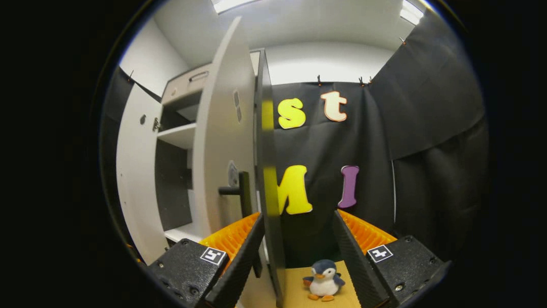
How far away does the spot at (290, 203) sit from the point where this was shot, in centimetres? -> Close to 86.7 cm.
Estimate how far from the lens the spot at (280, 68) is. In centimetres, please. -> The depth is 113.3 cm.
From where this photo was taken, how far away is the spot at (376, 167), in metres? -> Depth: 0.853 m.
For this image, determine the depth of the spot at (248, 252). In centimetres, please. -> It's 9.0 cm away.
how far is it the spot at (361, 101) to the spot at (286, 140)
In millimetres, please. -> I'd say 673 mm.
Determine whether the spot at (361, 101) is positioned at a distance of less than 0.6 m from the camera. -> Nope
